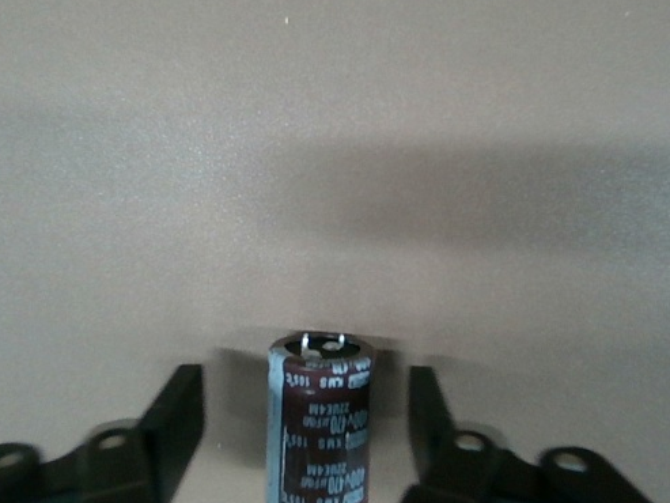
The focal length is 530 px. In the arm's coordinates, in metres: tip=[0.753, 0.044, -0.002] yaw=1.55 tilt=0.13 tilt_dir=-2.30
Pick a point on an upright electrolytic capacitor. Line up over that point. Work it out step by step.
Upright electrolytic capacitor: at (321, 447)
Where the gripper would land: (304, 407)
Gap right in the picture ≈ 0.009 m
Gap up in the picture ≈ 0.000 m
Picture right, in the arm's axes = (cos(yaw), sin(yaw)) = (cos(1.55), sin(1.55)) = (0.021, 1.000)
Picture up, in the arm's axes = (-sin(yaw), cos(yaw)) = (-1.000, 0.021)
Move = gap right · picture right + gap up · picture up = 0.009 · (0.021, 1.000) + 0.000 · (-1.000, 0.021) = (0.000, 0.009) m
Goal = tip + move = (0.753, 0.044) + (0.000, 0.009) = (0.753, 0.053) m
Length of the move = √(0.000² + 0.009²) = 0.009 m
Already lined up (within 0.02 m)? 0.009 < 0.02, so yes
